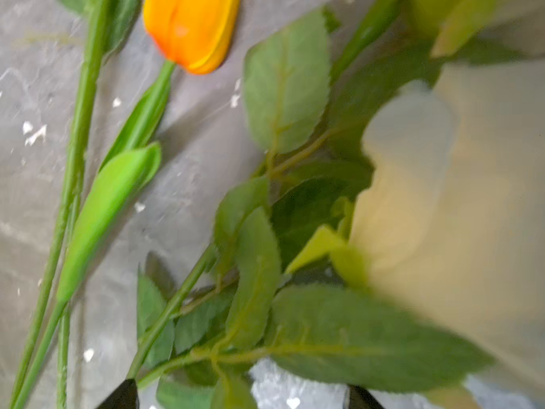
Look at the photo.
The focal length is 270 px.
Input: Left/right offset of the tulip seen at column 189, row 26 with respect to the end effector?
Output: 2.0 centimetres to the left
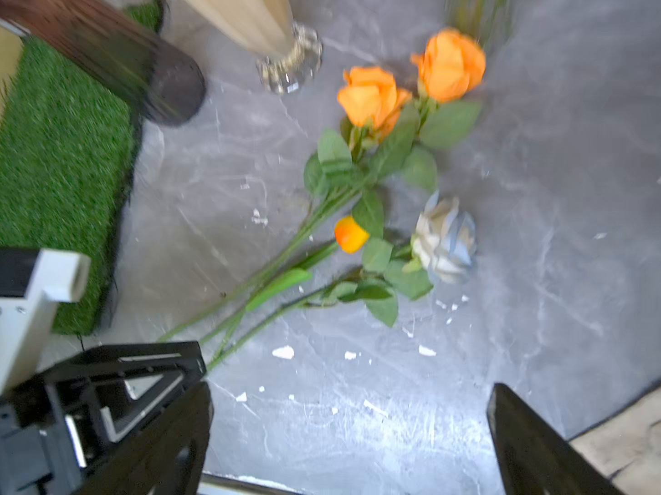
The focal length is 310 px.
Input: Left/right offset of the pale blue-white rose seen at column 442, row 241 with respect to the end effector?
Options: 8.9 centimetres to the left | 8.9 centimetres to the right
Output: 8.9 centimetres to the right
